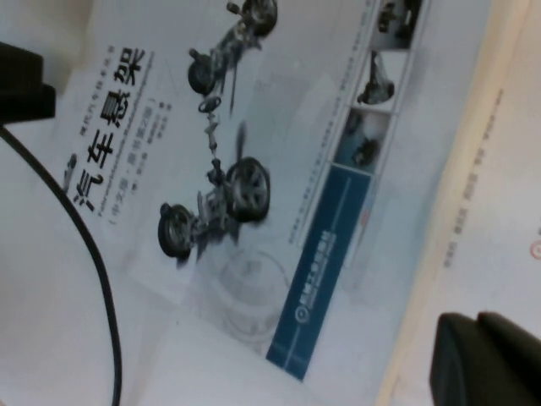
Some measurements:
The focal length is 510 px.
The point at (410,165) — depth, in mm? Approximately 226 mm
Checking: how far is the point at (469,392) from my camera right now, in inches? Approximately 3.3 in
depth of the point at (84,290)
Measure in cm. Approximately 34.9 cm
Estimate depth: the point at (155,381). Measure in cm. Approximately 30.3 cm
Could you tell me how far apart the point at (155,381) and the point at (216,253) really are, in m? Approximately 0.089 m
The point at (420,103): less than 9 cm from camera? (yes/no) No
